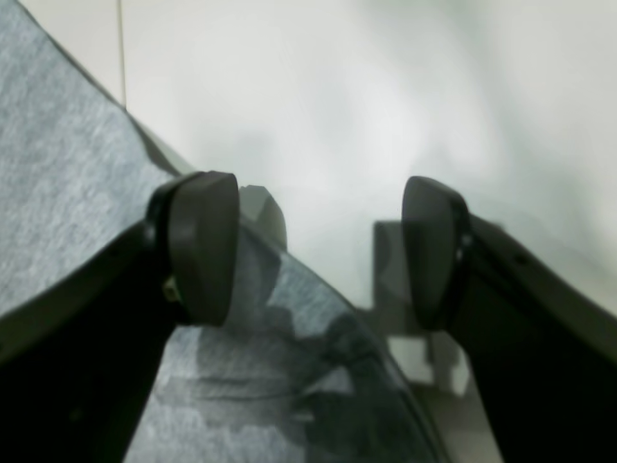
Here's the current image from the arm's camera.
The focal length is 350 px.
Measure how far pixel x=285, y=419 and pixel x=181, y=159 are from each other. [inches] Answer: 4.5
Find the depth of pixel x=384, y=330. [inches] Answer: 5.4
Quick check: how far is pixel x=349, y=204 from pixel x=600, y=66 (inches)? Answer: 3.8
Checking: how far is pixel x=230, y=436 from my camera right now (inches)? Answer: 5.8
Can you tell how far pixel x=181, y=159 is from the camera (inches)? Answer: 6.0
